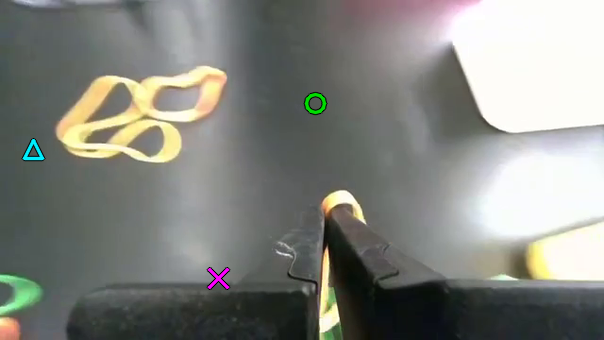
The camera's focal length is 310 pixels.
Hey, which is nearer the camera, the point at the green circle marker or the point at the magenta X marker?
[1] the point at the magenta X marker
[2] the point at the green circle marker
1
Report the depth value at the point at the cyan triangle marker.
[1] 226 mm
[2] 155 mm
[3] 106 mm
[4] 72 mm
1
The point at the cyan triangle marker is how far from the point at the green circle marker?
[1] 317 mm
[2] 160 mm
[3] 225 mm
3
